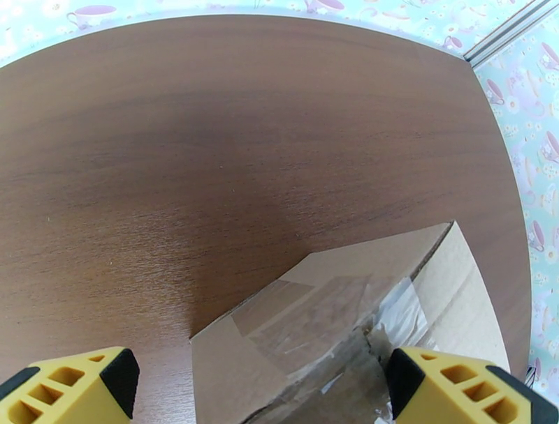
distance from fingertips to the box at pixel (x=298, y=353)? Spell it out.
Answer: one centimetre
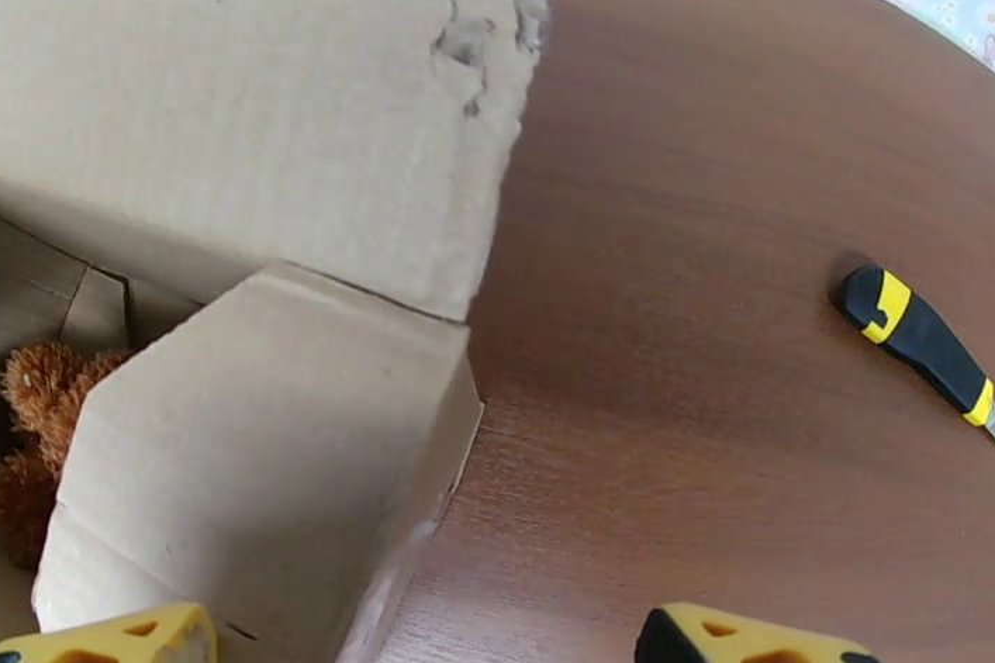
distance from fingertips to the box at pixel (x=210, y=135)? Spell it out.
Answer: nine centimetres
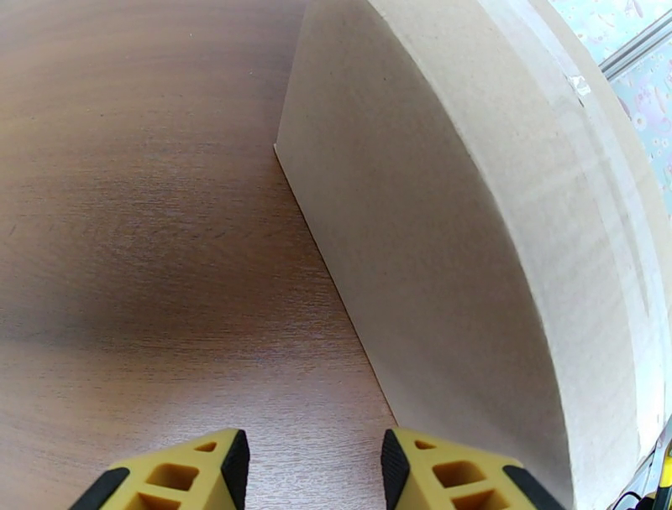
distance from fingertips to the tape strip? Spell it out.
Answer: fourteen centimetres
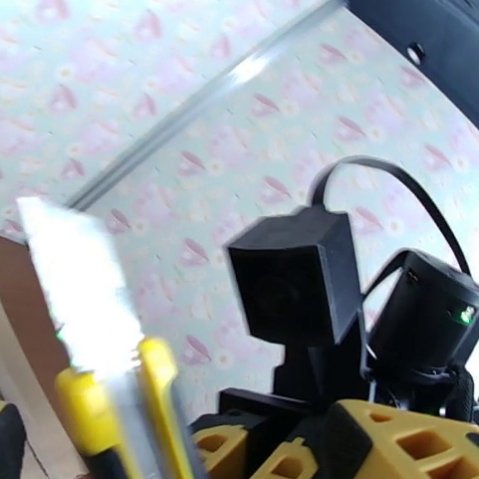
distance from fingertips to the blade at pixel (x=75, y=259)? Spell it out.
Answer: five centimetres
